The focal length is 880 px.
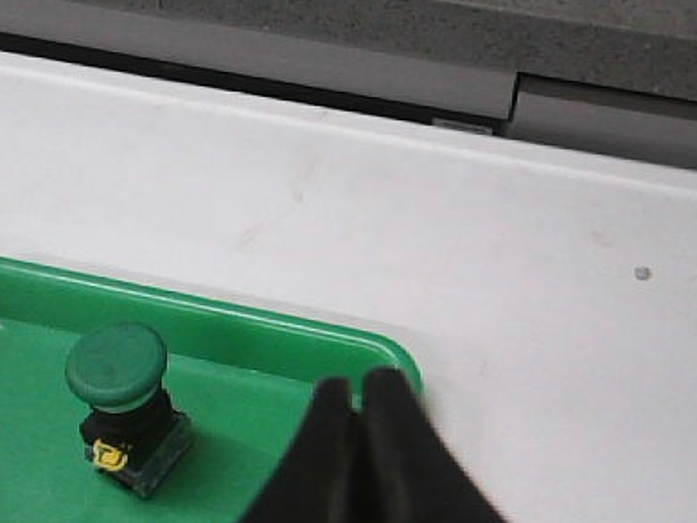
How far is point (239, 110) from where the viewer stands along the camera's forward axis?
570 millimetres

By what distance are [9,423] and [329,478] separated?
36.4 cm

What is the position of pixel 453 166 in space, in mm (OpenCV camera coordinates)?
(65, -58, 540)

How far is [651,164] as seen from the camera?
55.0 centimetres

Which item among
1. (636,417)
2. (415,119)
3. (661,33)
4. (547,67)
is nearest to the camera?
(636,417)

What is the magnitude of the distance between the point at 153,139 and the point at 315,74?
0.366 feet

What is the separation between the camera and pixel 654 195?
1.731ft

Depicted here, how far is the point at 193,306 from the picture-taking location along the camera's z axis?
1.408 ft

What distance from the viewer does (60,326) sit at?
447 mm

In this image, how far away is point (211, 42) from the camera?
1.865ft

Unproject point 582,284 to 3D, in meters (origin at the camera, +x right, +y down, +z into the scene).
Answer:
(0.127, 0.012, 0.481)

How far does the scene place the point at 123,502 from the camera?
0.391 meters

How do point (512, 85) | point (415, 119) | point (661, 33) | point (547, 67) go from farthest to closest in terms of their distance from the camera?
point (415, 119), point (512, 85), point (547, 67), point (661, 33)

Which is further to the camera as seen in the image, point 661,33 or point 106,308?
point 661,33

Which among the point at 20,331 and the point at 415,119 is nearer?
the point at 20,331

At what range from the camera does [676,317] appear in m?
0.469

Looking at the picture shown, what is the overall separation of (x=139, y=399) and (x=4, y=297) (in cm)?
14.3

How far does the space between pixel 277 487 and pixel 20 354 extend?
0.384 meters

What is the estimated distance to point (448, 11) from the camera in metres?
0.492

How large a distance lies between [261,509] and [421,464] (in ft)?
0.055

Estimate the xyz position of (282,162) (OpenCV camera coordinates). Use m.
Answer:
(-0.040, -0.061, 0.538)

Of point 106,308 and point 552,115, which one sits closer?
point 106,308

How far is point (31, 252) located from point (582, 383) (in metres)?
0.298
